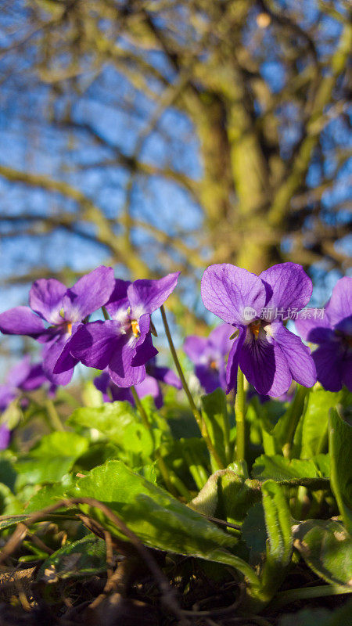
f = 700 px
The estimated depth of the hairy stem at x=240, y=417 from the camera is 12 centimeters.
The estimated depth of the flower stem at x=188, y=393 from the camera is 12 centimeters.
The estimated depth of the violet petal at x=235, y=360 from the camera is 11 centimeters.
The estimated depth of the green leaf at x=156, y=516 from the camera is 10 centimeters.
The estimated depth of the surface at x=124, y=407 from the camera is 14 centimeters.
The estimated depth of the surface at x=62, y=312 from the camera is 14 centimeters.
The estimated distance from the flower stem at x=188, y=393 to the green leaf at x=156, y=516 is 3 centimeters.
